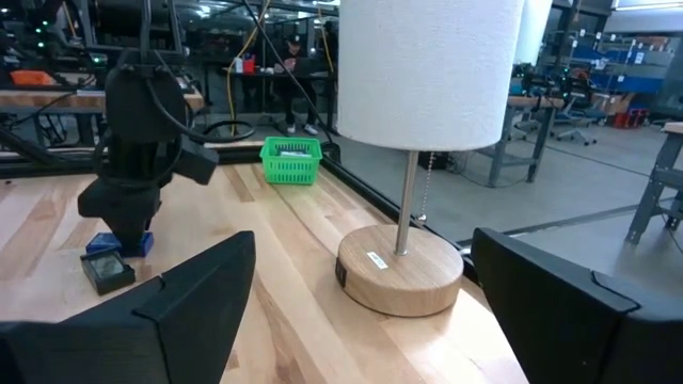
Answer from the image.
To point my fingers straight at the lamp at pixel column 428, row 49, up or down in my image? Up
Checking alignment with the lamp at pixel column 428, row 49: does the arm go left or right? Right
Along the approach axis only, how far from the fingertips to the blue box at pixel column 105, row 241? Answer in centimeters. 25.7 centimeters
How far is the lamp at pixel column 428, row 49 in front of your fingers, counting only the gripper's forward direction? Answer in centimeters. 17.5 centimeters
How far sideways must you move the gripper to be aligned with the blue box? Answer in centimeters. Left 28.1 centimeters
